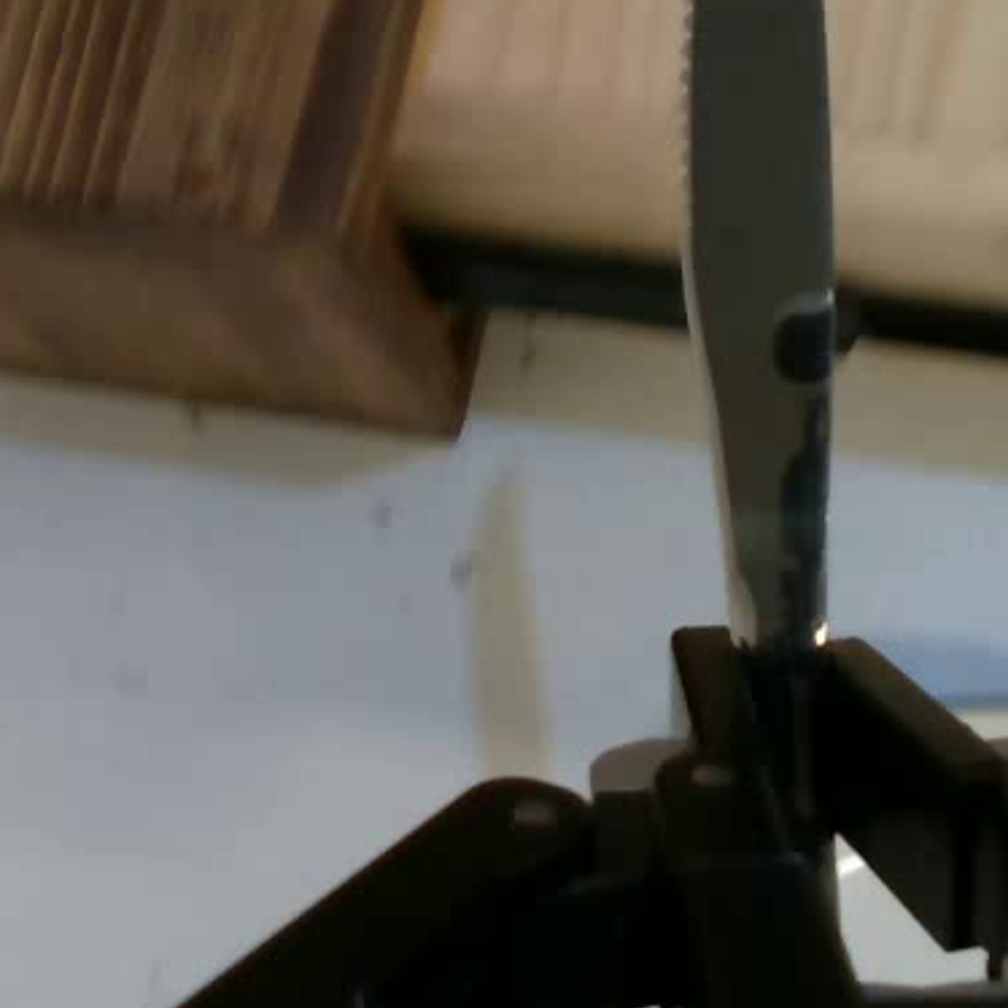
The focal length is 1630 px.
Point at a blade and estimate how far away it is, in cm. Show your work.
Pixel: (758, 260)
Opposite edges: (691, 222), (831, 222)
Span in pixels = 831 - 691 = 140 px
Real span ≈ 1.3 cm
Distance from the camera = focal length × real span / span in pixels = 1630 × 1.3 / 140 = 15.1 cm
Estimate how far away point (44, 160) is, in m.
0.338
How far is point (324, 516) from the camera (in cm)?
44.3
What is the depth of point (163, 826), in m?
0.424
